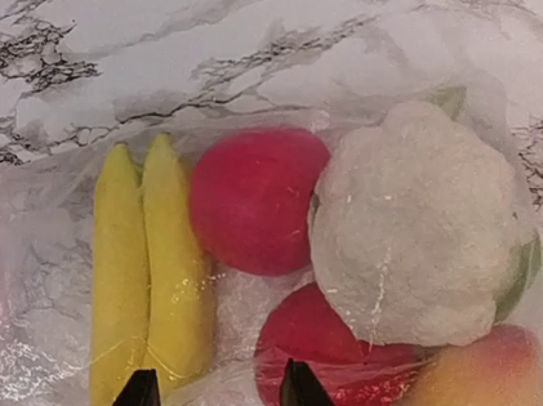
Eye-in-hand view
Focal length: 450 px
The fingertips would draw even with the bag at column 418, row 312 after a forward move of 5.5 cm.
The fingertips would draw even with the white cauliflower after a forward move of 6.9 cm.
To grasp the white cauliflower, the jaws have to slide right.
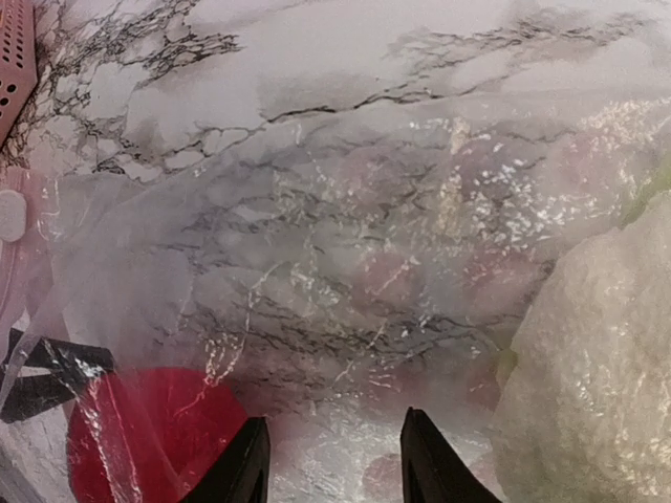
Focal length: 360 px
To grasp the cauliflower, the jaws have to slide right.
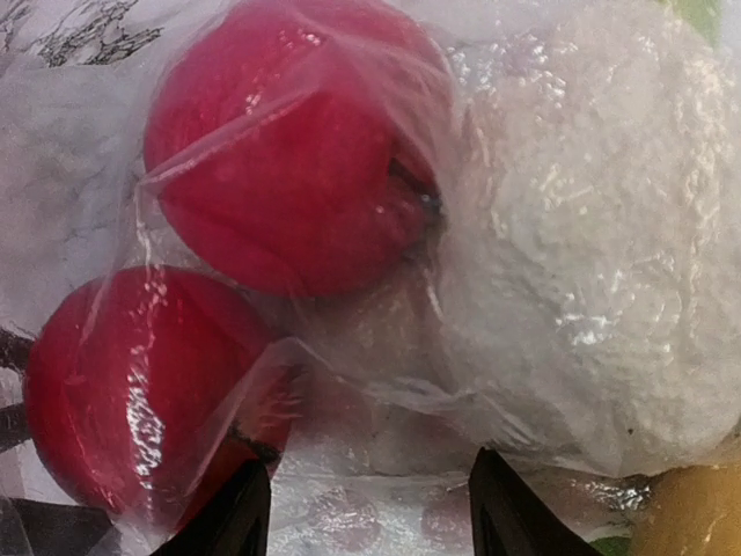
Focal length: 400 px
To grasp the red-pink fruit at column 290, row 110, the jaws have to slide left.
